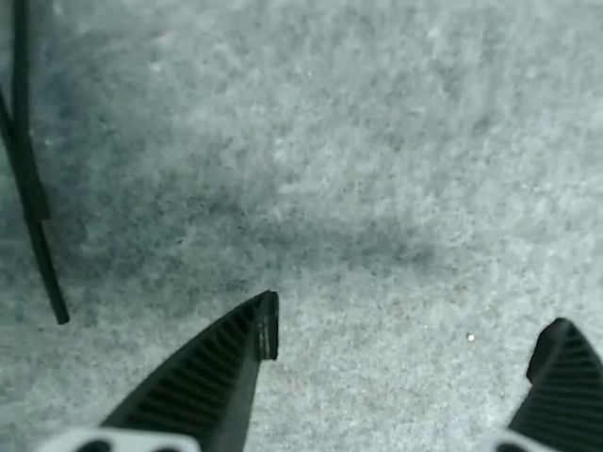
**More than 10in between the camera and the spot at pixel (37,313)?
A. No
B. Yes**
A

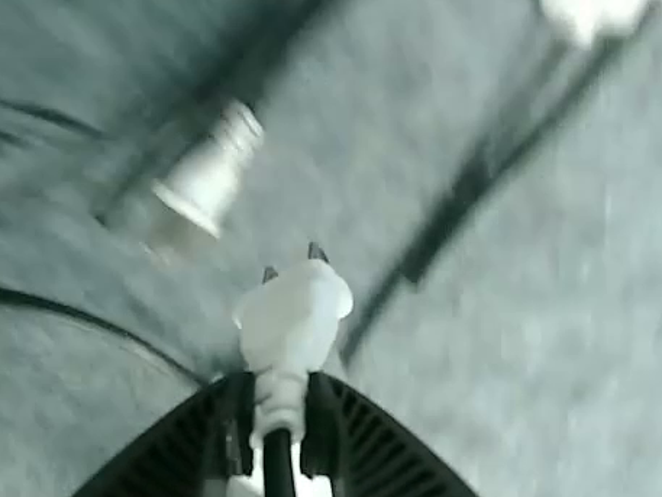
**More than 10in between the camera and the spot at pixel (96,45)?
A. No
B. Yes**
A

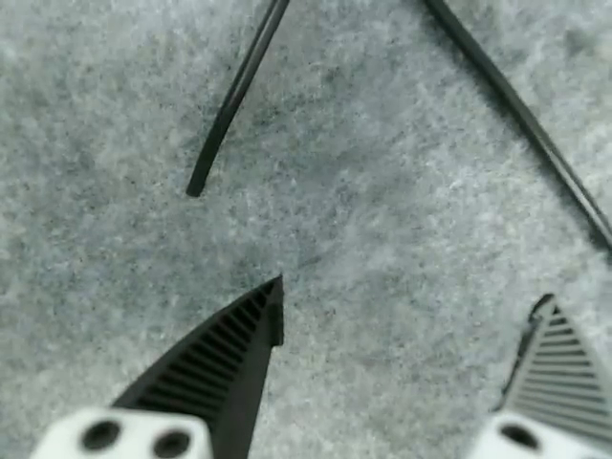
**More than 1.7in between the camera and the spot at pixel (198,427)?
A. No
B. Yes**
B

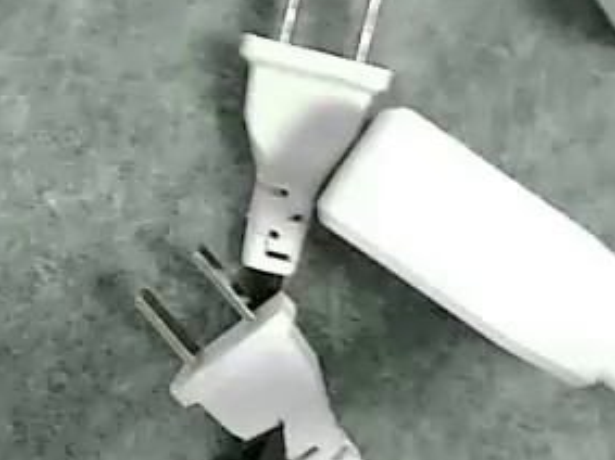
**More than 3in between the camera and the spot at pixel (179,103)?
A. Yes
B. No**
A

